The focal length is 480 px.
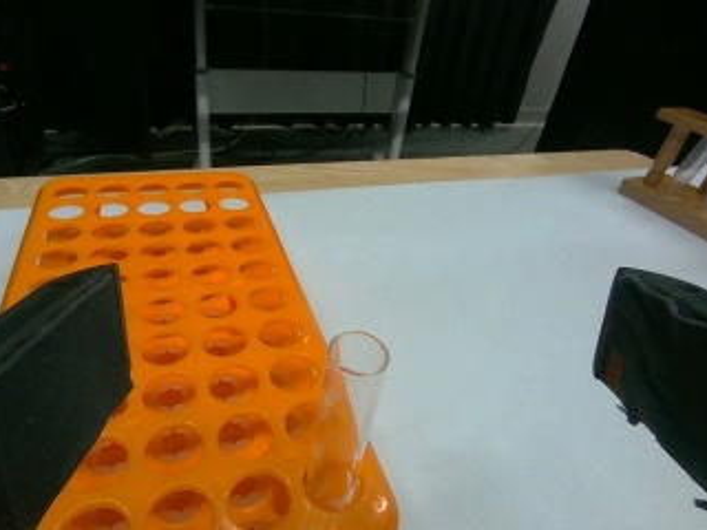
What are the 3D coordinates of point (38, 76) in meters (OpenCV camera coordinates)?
(-1.117, -0.672, 1.604)

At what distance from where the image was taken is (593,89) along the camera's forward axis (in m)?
1.38

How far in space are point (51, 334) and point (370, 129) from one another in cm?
242.0

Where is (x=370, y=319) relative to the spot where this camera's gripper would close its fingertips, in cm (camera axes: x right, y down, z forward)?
(0.8, 2.5, 17.1)

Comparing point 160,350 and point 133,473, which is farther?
point 160,350

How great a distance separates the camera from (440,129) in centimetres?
255.6

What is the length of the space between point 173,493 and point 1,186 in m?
0.37

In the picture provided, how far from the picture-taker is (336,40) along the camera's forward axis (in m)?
1.91

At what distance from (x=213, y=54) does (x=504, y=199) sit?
160.5cm

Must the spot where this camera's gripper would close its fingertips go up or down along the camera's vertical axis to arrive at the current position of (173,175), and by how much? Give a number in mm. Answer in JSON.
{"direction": "up", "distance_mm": 64}

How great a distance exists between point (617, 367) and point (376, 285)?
0.747ft

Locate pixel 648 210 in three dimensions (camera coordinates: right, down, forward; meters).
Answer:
(0.279, -0.051, 0.476)

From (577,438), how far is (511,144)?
97.76 inches

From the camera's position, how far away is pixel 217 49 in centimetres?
172.2

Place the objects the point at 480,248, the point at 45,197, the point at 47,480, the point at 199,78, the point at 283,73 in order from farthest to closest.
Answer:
the point at 283,73 > the point at 199,78 > the point at 480,248 > the point at 45,197 > the point at 47,480

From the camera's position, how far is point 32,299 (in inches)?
2.74

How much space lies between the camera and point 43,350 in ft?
0.20

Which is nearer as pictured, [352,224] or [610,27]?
[352,224]

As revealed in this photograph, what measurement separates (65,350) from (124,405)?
10.3 cm

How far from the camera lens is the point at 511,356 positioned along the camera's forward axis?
0.28m

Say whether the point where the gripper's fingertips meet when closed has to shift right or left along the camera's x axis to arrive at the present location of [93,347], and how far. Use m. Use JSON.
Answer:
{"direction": "left", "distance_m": 0.043}

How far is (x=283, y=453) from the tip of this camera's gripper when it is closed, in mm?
69

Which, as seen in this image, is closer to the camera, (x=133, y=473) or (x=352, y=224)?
(x=133, y=473)

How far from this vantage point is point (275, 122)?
85.87 inches

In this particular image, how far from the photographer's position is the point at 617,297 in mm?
85

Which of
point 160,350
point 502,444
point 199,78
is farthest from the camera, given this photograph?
point 199,78

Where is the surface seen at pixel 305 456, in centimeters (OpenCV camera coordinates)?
(-1.5, 6.1, 15.1)
